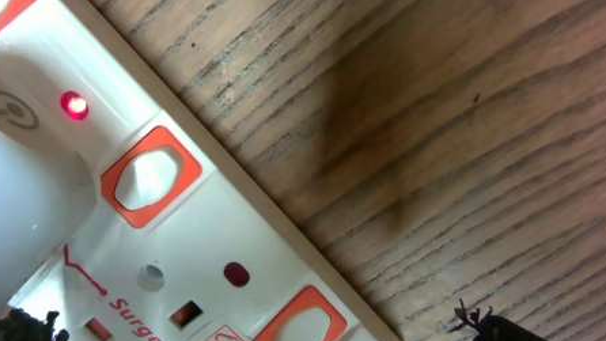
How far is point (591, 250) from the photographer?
0.428 ft

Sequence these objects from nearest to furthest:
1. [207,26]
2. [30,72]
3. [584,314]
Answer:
[30,72] → [207,26] → [584,314]

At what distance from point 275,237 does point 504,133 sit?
0.220 ft

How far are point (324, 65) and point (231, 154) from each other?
35 millimetres

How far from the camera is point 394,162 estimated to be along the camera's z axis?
0.124 m

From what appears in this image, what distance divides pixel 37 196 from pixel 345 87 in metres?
0.078

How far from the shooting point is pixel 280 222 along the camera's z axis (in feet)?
0.385

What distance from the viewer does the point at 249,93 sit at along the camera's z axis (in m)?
0.119

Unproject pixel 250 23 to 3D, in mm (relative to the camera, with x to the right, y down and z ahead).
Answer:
(-14, -38, 115)

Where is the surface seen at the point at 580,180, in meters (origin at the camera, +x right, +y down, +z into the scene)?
(0.075, 0.003, 0.125)

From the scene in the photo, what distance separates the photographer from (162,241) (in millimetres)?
104

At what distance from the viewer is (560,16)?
0.115 meters

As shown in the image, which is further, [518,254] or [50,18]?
[518,254]

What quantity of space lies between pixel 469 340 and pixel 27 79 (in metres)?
0.140

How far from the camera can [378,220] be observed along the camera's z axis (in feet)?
0.420

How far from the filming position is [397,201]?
127 mm

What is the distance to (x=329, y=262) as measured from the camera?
12.9 centimetres

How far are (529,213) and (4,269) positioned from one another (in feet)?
0.418

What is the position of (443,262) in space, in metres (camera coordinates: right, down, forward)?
(0.040, 0.027, 0.131)

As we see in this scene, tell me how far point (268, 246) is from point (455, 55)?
0.068m

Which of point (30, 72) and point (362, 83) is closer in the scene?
point (30, 72)

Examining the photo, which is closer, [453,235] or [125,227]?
[125,227]

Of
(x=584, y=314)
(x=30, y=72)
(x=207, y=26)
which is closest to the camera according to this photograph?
(x=30, y=72)
